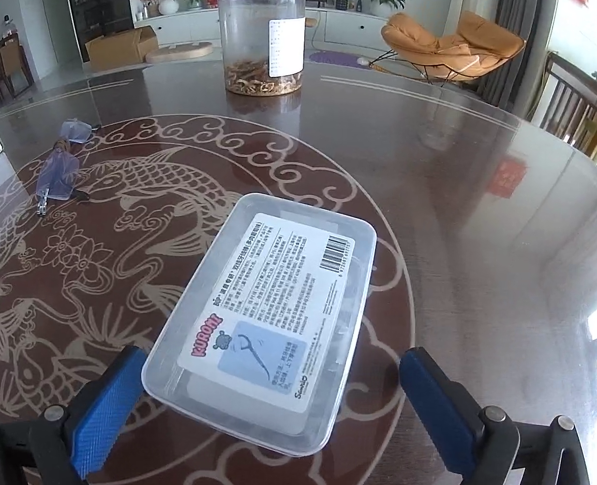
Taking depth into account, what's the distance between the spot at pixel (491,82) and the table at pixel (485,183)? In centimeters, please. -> That's roughly 241.6 centimeters.
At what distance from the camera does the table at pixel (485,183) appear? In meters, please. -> It's 0.205 meters away.
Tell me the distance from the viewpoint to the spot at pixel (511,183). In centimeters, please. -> 21.4 centimeters or so.
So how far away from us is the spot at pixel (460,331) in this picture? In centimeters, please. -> 12.3 centimeters.
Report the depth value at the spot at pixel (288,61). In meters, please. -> 0.250 meters from the camera.
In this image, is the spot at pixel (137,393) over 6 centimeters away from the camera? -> yep
